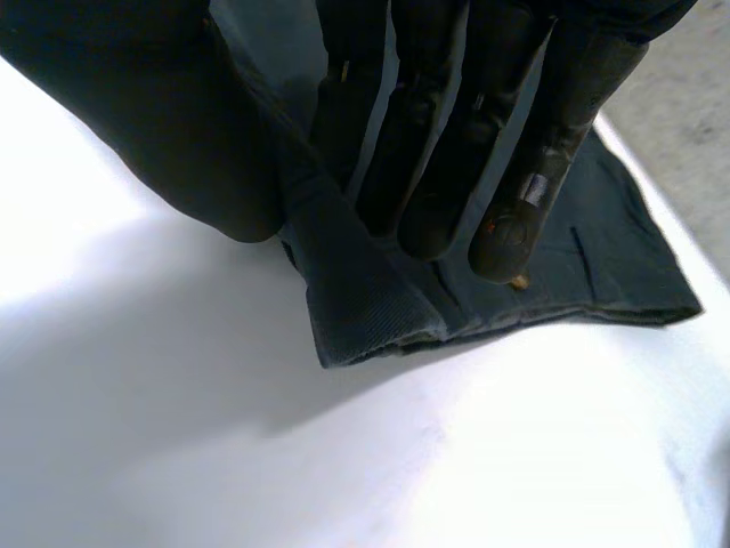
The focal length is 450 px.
Q: depth of pixel (689, 508)
A: about 26.6 centimetres
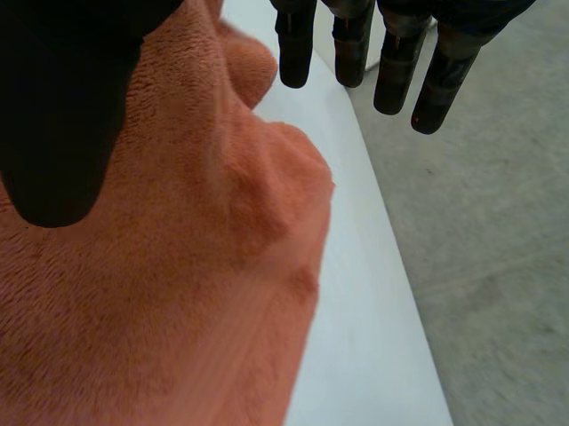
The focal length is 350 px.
Q: depth of pixel (376, 221)
A: about 58.2 centimetres
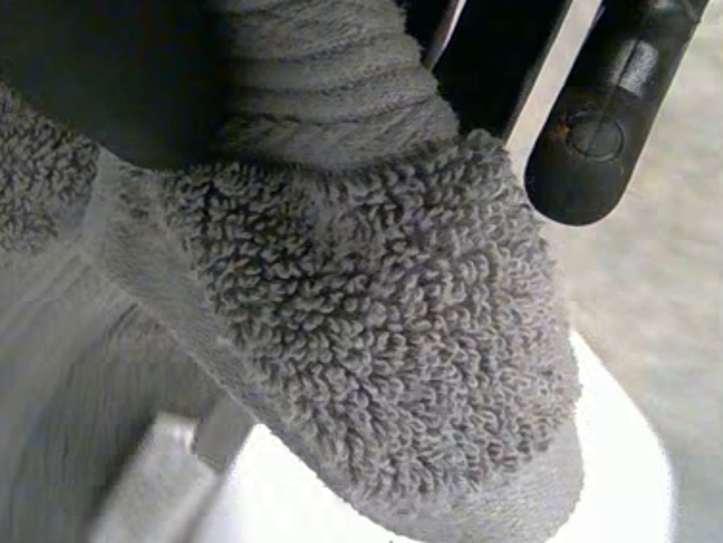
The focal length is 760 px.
Q: depth of pixel (708, 325)
A: about 64.5 centimetres
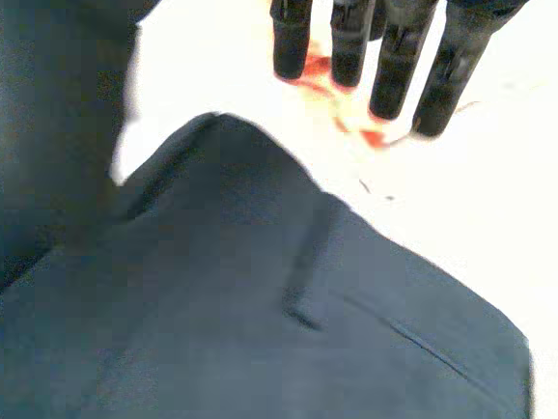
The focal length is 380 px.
Q: depth of pixel (465, 226)
A: about 71.3 centimetres
